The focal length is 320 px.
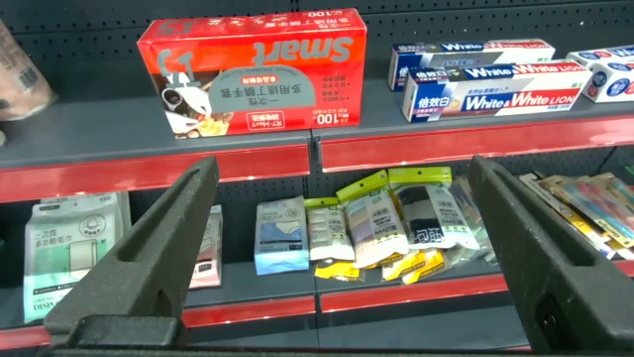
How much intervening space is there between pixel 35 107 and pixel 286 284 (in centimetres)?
55.9

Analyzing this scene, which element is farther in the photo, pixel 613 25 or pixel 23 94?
pixel 613 25

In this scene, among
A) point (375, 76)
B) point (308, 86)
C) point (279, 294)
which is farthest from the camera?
point (279, 294)

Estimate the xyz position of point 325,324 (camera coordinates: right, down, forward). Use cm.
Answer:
(2.2, 37.3, 81.9)

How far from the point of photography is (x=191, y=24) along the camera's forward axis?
360 mm

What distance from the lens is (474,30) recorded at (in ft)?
2.104

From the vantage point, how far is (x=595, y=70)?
458 mm

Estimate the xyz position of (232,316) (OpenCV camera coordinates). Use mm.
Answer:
(-192, 313, 727)

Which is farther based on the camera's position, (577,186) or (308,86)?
(577,186)

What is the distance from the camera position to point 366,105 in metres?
0.469

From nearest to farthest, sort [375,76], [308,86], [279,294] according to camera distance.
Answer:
[308,86]
[375,76]
[279,294]

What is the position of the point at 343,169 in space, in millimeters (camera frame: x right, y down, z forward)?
(35, -13, 430)

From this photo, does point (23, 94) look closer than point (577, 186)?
Yes

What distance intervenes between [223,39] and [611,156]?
1111 mm

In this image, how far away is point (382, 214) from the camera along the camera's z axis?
31.28 inches

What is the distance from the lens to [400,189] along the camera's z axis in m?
0.854

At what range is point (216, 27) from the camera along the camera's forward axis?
1.156 ft

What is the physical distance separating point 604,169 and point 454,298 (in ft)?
1.969

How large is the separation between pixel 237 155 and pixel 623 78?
53.3 cm

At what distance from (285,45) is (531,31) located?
583 millimetres

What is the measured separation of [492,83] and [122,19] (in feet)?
2.010

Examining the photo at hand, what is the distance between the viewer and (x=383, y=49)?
0.598 m

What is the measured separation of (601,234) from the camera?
0.779 metres
